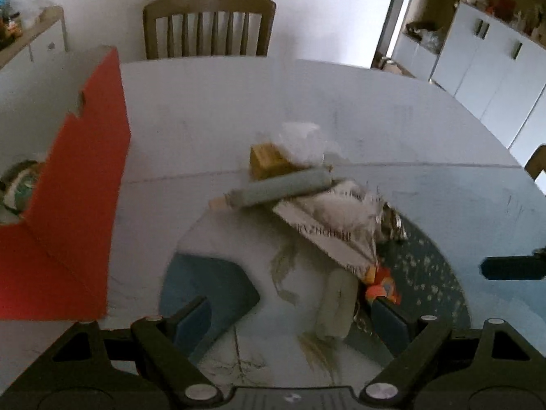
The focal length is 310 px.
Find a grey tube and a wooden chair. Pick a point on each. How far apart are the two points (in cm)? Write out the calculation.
Grey tube: at (278, 191), depth ~ 22.7 cm
Wooden chair: at (209, 2), depth ~ 79.1 cm
Gap across the image ~ 76.2 cm
Depth gap = 79.1 - 22.7 = 56.4 cm
Straight-line distance = sqrt(gap across the image**2 + depth gap**2) = sqrt(76.2**2 + 56.4**2) = 94.8 cm
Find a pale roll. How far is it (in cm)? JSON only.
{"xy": [336, 307], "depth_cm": 19.9}
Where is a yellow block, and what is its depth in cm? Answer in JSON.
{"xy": [266, 160], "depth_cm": 25.1}
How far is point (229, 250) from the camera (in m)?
0.23
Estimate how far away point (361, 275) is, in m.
0.21
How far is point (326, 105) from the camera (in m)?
0.40
